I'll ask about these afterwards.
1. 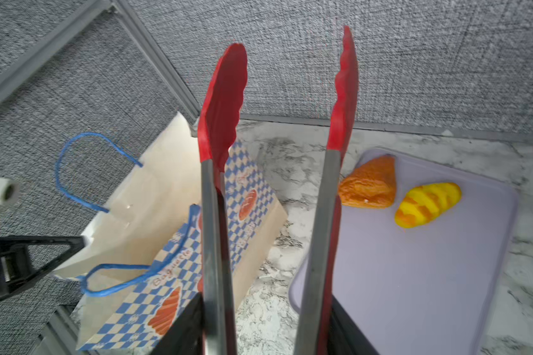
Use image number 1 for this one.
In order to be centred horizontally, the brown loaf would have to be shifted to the left.
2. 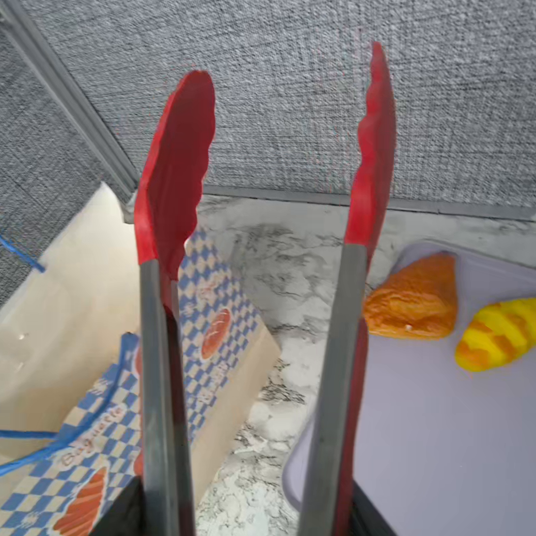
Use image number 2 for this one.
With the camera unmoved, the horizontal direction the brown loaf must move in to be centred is left.
